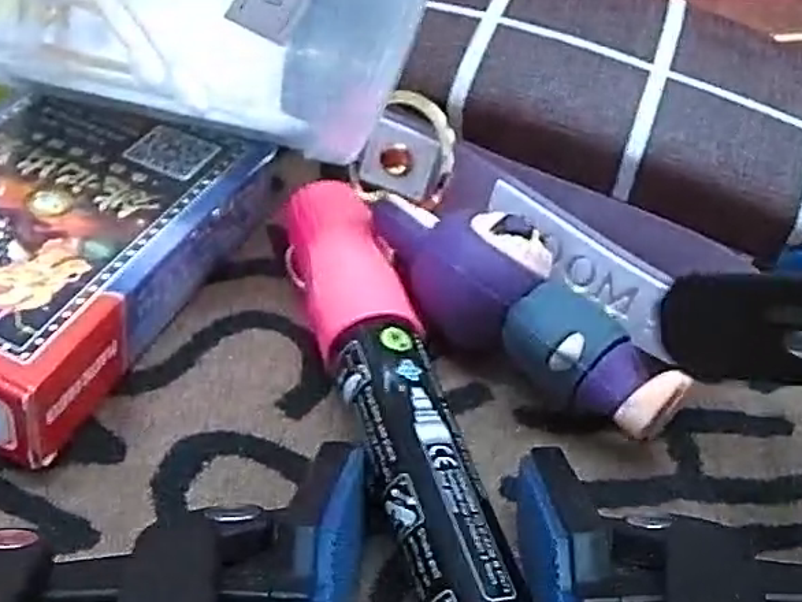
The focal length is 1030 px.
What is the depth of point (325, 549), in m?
0.108
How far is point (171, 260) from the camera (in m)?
0.183
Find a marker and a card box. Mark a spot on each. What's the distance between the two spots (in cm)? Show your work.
Marker: at (420, 467), depth: about 14.6 cm
Card box: at (17, 289), depth: about 16.3 cm
Offset across the image: about 7.3 cm
Depth offset = 16.3 - 14.6 = 1.7 cm
Total distance = sqrt(offset across the image^2 + depth offset^2) = sqrt(7.3^2 + 1.7^2) = 7.5 cm
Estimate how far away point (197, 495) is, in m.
0.160
